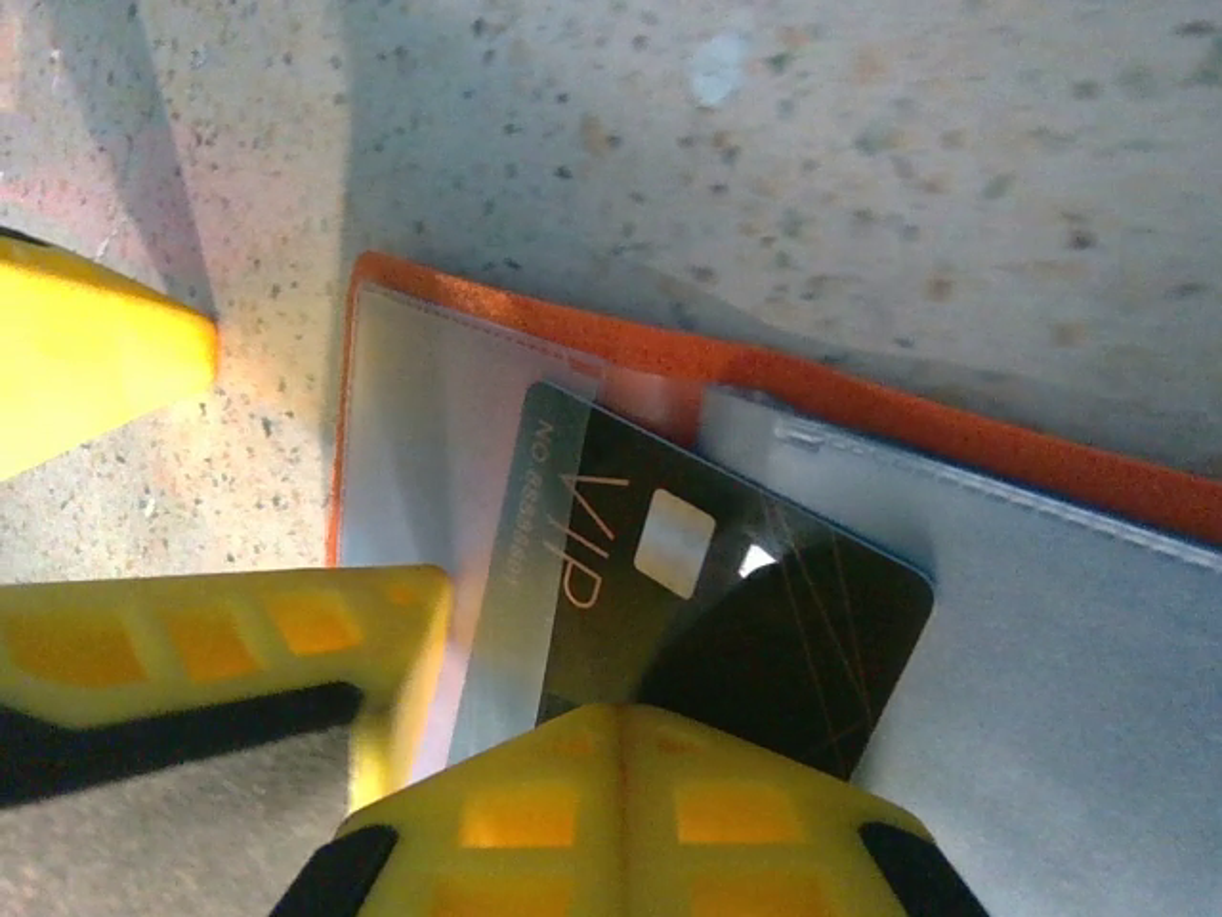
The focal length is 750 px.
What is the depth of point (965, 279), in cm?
7.3
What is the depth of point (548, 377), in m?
0.103
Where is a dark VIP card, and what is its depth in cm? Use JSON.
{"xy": [711, 602], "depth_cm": 9.0}
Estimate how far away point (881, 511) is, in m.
0.079
